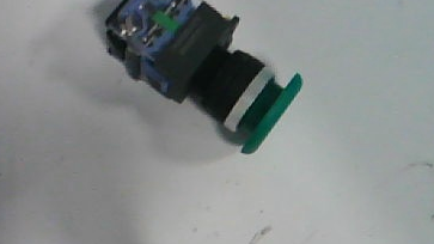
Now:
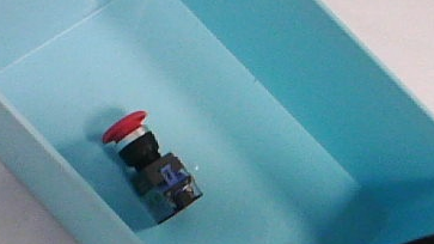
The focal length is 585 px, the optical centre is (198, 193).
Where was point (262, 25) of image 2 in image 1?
out of view
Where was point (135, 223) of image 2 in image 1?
out of view
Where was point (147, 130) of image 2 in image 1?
out of view
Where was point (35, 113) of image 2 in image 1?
out of view
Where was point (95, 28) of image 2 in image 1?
out of view
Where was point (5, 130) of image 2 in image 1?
out of view
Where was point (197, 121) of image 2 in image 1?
out of view
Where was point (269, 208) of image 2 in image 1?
out of view
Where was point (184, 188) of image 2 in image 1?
out of view
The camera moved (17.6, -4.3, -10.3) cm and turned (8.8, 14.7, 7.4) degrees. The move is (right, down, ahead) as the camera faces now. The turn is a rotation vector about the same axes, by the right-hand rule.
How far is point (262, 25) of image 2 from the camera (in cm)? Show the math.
Same point in image 1: out of view, so can't triangulate
Depth by eye: about 46.2 cm
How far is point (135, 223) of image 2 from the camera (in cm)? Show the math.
Same point in image 1: out of view, so can't triangulate
Depth by eye: about 42.6 cm
